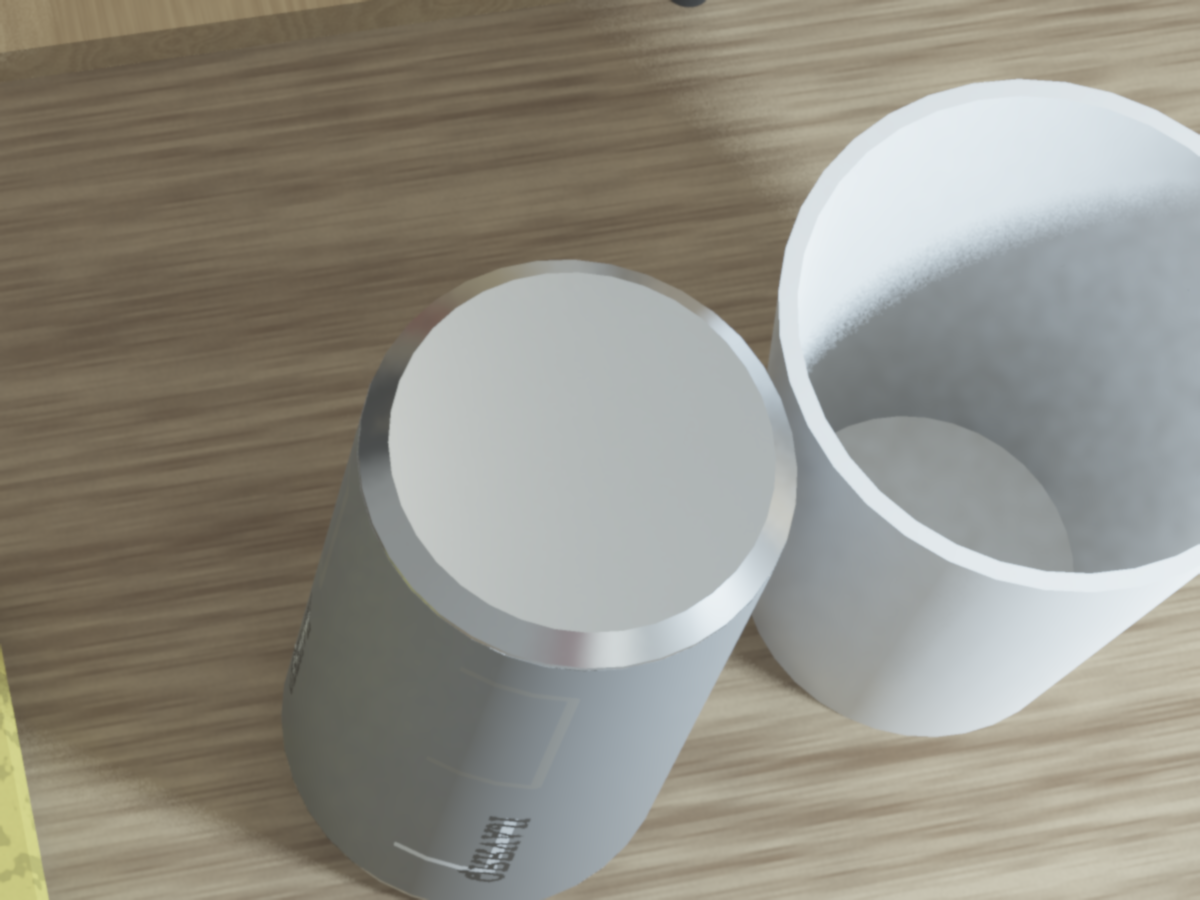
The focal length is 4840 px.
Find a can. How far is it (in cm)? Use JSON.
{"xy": [532, 578], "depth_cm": 70.6}
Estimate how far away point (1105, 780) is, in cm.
84.2
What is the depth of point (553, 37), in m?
0.88
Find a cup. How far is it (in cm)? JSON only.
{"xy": [986, 401], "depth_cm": 85.1}
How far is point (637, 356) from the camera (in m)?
0.72
